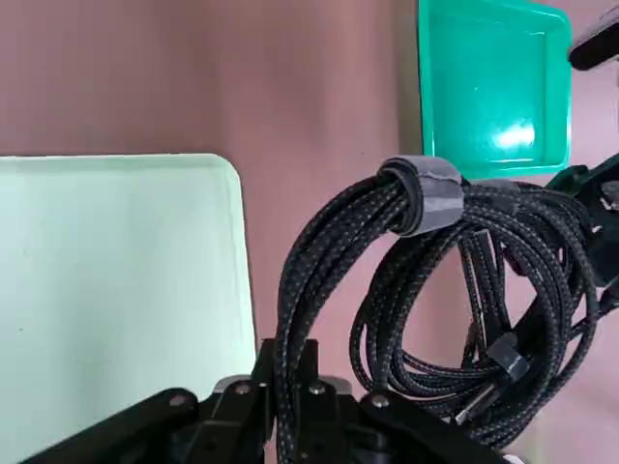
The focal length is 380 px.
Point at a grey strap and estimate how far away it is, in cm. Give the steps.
Position in the image: (431, 190)
Endpoints: (414, 155), (433, 230)
Span in the image = sqrt((433 - 414)**2 + (230 - 155)**2) = 77 px
True span ~ 2.7 cm
Distance = focal length * true span / span in the image = 380 * 2.7 / 77 = 13.3 cm
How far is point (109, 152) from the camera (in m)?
0.354
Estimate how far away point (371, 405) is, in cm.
10.2
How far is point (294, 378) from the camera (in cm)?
12.1
